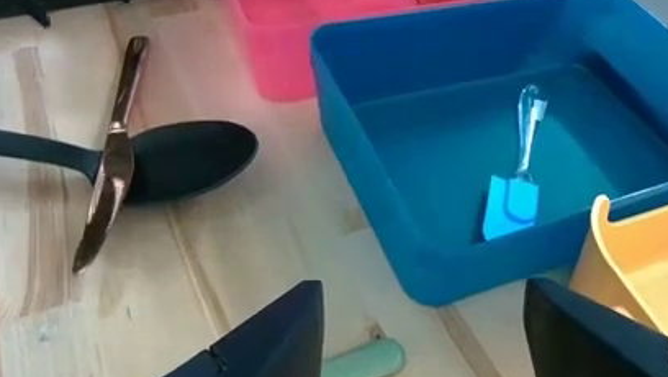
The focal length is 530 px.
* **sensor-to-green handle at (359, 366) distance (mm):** 258
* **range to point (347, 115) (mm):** 297
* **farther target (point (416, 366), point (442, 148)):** point (442, 148)
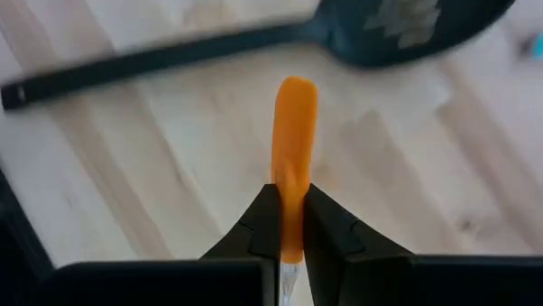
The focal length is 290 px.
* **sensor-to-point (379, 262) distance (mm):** 45
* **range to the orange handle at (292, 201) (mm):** 94
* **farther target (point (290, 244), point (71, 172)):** point (71, 172)
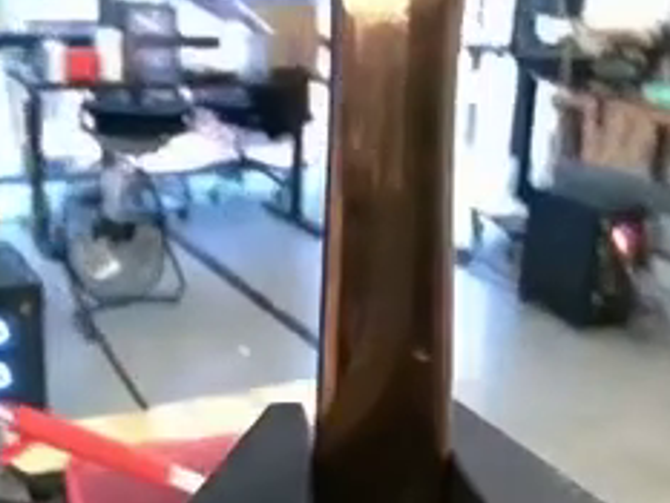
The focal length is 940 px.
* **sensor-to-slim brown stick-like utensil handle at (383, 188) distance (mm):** 84
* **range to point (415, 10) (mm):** 83
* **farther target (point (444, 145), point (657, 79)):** point (657, 79)
